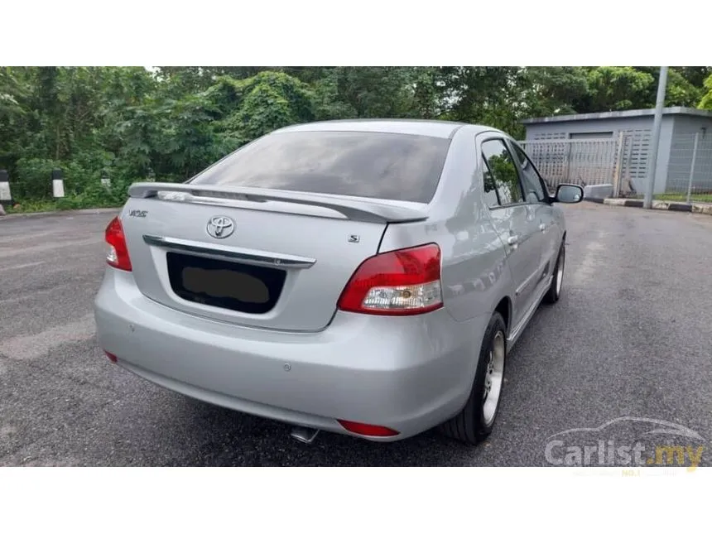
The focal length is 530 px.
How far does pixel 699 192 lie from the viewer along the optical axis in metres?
15.2

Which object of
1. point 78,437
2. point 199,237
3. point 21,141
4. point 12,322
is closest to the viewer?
point 199,237

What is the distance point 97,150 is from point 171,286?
46.1 ft

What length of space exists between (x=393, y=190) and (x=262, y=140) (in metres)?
1.16

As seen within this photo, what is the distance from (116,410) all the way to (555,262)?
3.62m

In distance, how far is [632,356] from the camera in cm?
375

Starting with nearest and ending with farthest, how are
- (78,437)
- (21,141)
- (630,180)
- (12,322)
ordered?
(78,437)
(12,322)
(21,141)
(630,180)

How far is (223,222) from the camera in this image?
2.13 metres

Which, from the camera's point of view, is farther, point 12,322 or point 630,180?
point 630,180

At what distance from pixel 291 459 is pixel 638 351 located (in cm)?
273

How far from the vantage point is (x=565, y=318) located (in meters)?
4.67

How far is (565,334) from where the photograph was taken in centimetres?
422

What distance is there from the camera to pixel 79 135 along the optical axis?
575 inches

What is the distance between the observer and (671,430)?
274cm

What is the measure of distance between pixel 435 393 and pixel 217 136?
1281cm

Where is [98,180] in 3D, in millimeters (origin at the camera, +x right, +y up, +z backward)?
(-6486, 2172, -13422)

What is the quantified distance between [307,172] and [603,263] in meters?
5.67

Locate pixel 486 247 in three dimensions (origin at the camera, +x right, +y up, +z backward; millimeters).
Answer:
(600, 88, -2447)

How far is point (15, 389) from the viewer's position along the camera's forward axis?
3076mm

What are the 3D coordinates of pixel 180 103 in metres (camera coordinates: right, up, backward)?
(-4.25, 3.94, -12.86)

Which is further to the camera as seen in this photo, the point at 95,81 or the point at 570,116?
the point at 570,116

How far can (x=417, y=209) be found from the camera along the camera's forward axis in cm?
216

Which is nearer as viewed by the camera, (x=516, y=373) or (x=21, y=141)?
(x=516, y=373)
